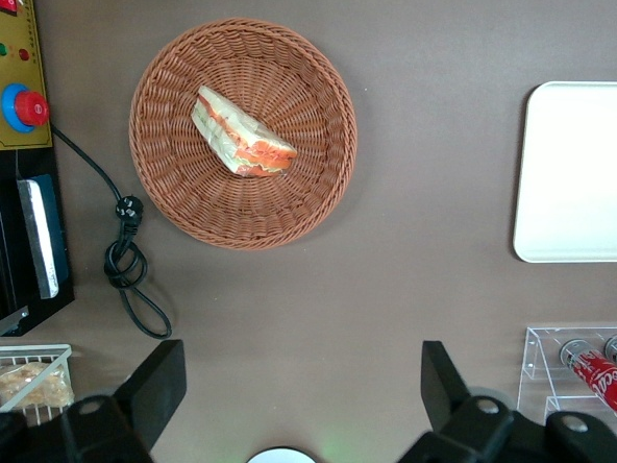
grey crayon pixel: Not in this picture.
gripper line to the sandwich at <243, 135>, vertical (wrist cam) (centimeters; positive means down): -10
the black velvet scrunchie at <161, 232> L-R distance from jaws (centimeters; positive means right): No black velvet scrunchie in this image.
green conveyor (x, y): Green conveyor not visible.
